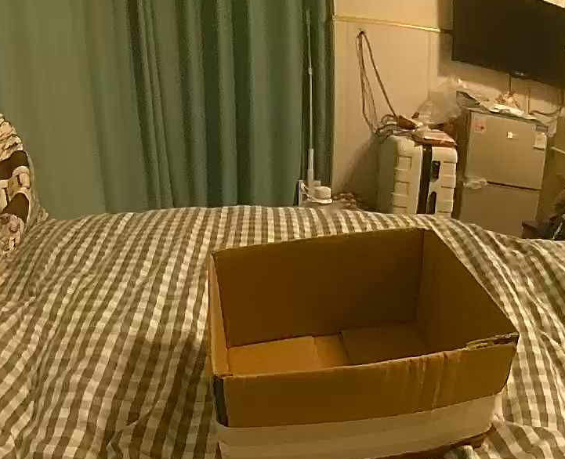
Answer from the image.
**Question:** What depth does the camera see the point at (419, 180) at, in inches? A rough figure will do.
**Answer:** 76

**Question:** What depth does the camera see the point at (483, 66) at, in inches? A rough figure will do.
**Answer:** 84

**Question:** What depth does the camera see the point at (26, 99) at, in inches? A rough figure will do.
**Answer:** 46

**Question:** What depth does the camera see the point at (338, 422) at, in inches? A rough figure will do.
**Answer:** 12

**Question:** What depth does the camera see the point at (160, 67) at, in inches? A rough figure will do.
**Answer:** 87

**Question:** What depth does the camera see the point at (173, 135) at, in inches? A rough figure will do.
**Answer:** 92

